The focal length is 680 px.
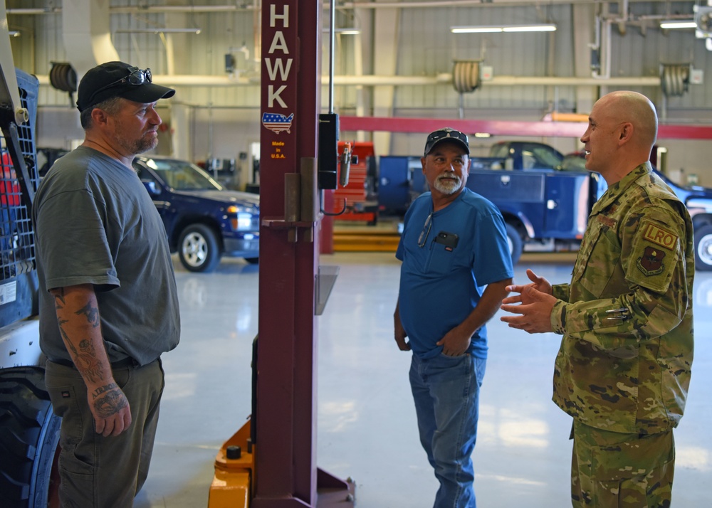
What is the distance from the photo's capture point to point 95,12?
447 inches

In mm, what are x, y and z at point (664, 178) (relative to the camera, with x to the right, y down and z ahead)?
(5049, -1229, 11180)

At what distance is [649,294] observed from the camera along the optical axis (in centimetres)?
183

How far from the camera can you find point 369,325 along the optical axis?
678cm

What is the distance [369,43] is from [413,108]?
2190 millimetres

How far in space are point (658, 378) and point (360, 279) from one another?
7.52 m

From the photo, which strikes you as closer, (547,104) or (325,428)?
(325,428)

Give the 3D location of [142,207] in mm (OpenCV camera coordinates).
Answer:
(-657, -143, 2098)

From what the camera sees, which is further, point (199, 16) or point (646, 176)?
point (199, 16)

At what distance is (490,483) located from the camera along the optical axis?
3.37 m

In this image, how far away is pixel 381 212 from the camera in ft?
43.6

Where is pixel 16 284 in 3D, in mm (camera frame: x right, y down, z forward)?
(-1303, 119, 2625)

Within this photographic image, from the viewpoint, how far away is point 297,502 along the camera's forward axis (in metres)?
2.74

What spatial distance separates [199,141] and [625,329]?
1953 centimetres

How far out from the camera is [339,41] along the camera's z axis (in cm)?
1884

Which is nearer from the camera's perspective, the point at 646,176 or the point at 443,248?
the point at 646,176

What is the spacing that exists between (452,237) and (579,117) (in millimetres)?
11249

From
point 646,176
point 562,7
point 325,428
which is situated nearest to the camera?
point 646,176

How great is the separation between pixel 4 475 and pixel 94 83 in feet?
4.20

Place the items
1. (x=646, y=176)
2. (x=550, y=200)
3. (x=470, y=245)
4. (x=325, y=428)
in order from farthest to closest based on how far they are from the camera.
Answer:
(x=550, y=200), (x=325, y=428), (x=470, y=245), (x=646, y=176)

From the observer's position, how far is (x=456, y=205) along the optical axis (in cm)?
278

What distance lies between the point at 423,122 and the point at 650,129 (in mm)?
10217

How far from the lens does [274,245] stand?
2.63 meters
